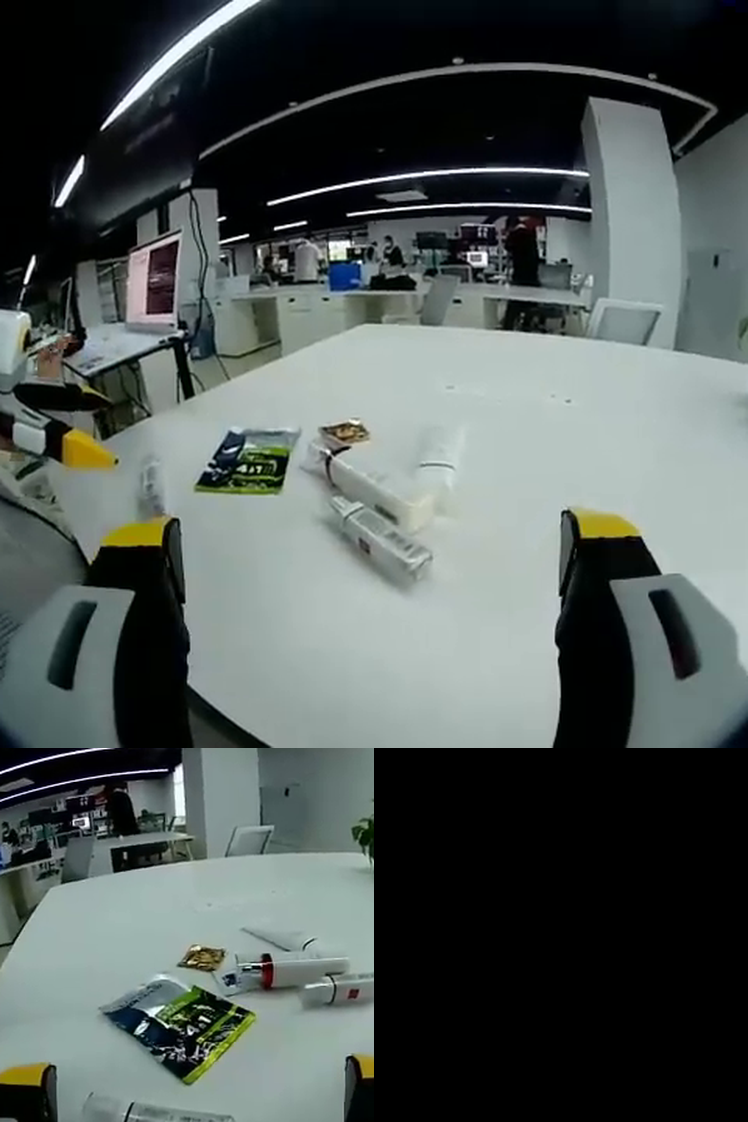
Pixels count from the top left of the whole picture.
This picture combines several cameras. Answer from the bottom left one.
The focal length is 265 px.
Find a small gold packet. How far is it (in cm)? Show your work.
Pixel: (203, 957)
Edges: (184, 955), (222, 961)
Span in pixels = √((222 - 184)² + (961 - 955)²) = 38 px
Physical span ≈ 6.4 cm
Distance = focal length · physical span / span in pixels = 265 · 6.4 / 38 = 44.6 cm
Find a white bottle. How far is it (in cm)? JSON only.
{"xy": [340, 989], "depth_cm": 29.4}
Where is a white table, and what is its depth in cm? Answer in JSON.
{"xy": [170, 910], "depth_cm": 62.2}
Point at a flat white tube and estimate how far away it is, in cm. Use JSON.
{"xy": [279, 938], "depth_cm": 46.7}
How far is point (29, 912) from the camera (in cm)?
255.5
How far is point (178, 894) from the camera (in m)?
0.73
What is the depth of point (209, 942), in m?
0.47
